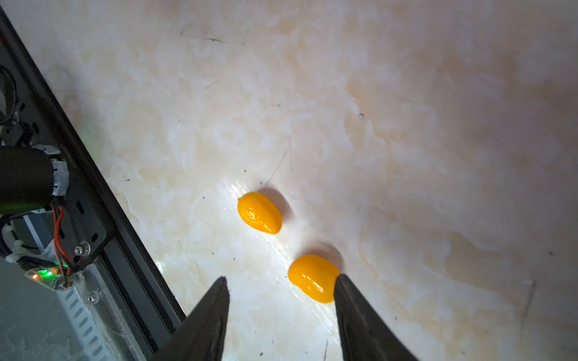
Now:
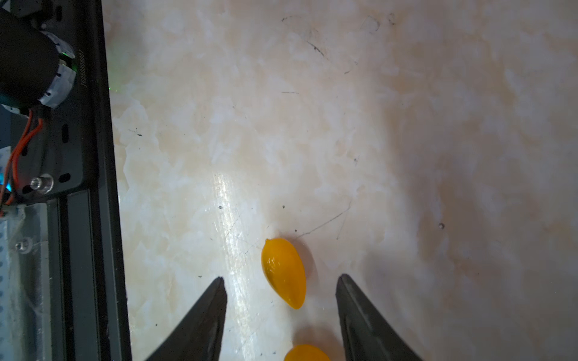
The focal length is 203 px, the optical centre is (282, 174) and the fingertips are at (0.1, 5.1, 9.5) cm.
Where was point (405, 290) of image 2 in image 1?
[356, 180]
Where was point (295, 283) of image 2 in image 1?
[272, 218]
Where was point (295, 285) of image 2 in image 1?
[273, 220]
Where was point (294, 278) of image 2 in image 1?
[269, 215]
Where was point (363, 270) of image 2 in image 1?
[320, 182]
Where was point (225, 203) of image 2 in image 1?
[205, 192]
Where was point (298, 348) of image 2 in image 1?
[295, 261]
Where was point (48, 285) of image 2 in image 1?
[121, 315]
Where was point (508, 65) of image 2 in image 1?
out of view
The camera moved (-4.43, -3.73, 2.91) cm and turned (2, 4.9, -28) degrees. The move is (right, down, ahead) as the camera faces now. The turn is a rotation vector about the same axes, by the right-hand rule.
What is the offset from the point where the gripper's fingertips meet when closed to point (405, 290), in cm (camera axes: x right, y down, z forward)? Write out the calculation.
Same point in image 1: (356, 180)
Lens distortion: small
Without the rotation = (356, 180) rotated by (-2, -4.9, 28) degrees = (325, 216)
Parallax in x = 325 − 405 = -80 px
Pixels from centre = 325 − 282 = 43 px
Depth = (focal length × move right − pixels from centre × move ahead) / parallax = (203 × (-4.43) − 43 × 2.91) / (-80) = (-899.29 − 125.13) / (-80) = -1024.42 / (-80) = 12.8 cm
Right of the camera ≈ 7.8 cm
Down from the camera ≈ 6.9 cm
Offset = (right, down, depth) − fingertips = (7.8, 6.9, 12.8) − (0.1, 5.1, 9.5) = (7.7, 1.8, 3.3) cm
Between the fingers? no
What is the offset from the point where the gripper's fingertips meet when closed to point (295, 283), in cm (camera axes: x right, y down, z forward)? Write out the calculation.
Same point in image 1: (272, 218)
Lens distortion: small
Without the rotation = (272, 218) rotated by (-2, -4.9, 28) degrees = (233, 211)
Parallax in y = 211 − 283 = -72 px
Pixels from centre = 211 − 174 = 37 px
Depth = (focal length × move down − pixels from centre × move ahead) / parallax = (203 × (-3.73) − 37 × 2.91) / (-72) = (-757.19 − 107.67) / (-72) = -864.86 / (-72) = 12.0 cm
Right of the camera ≈ 0.8 cm
Down from the camera ≈ 6.0 cm
Offset = (right, down, depth) − fingertips = (0.8, 6.0, 12.0) − (0.1, 5.1, 9.5) = (0.7, 0.9, 2.5) cm
Between the fingers? no
